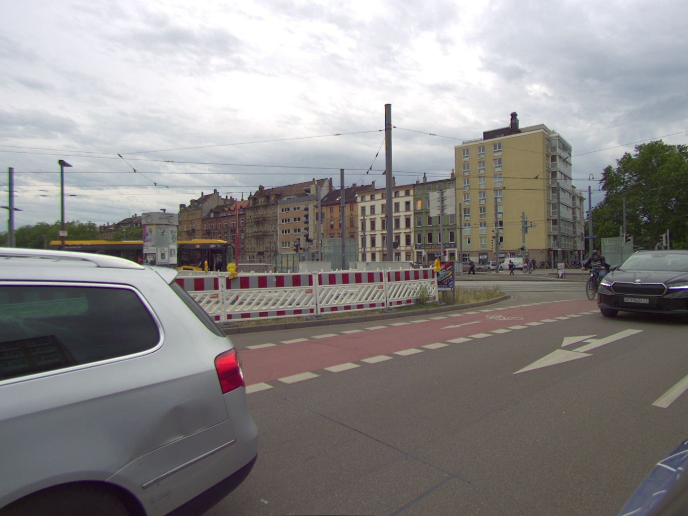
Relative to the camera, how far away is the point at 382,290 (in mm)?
12707

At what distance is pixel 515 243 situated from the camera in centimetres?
7557

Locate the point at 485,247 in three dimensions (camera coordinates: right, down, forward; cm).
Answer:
(2575, -184, 7886)

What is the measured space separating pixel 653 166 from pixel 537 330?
81657mm

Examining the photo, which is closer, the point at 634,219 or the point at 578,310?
the point at 578,310

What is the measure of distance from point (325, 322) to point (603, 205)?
80851 millimetres

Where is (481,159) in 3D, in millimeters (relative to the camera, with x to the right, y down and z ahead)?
(25589, -17603, 80132)

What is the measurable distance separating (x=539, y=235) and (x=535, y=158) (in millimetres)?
12733

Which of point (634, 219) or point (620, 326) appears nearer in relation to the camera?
point (620, 326)

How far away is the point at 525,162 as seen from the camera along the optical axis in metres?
74.4

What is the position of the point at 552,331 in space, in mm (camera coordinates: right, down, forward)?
(3936, 1338, 8211)

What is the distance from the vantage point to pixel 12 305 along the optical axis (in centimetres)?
161

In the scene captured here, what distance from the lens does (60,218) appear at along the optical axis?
46.3 ft

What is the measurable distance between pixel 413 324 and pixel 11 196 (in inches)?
1074

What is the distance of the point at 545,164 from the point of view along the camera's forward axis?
2861 inches

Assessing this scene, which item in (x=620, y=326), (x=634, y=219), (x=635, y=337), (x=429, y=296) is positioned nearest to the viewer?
(x=635, y=337)

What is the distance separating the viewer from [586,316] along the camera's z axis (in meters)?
10.4

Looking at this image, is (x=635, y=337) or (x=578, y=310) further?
(x=578, y=310)

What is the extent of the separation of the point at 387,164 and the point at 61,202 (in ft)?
38.0

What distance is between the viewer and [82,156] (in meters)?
16.3

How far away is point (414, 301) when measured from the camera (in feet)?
38.6

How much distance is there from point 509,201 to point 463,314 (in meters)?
71.2

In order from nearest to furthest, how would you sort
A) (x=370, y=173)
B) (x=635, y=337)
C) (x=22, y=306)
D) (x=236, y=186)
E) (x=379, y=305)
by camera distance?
(x=22, y=306) → (x=635, y=337) → (x=379, y=305) → (x=370, y=173) → (x=236, y=186)
